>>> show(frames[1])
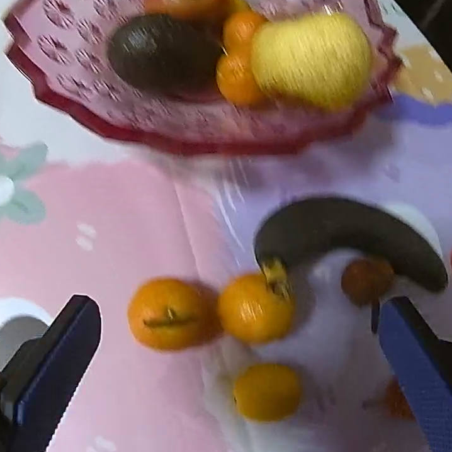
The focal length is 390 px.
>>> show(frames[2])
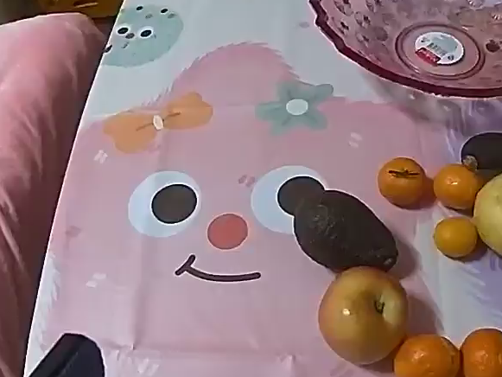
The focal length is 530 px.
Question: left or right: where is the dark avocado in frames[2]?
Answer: right

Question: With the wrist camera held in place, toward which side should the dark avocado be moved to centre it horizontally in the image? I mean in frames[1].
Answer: right

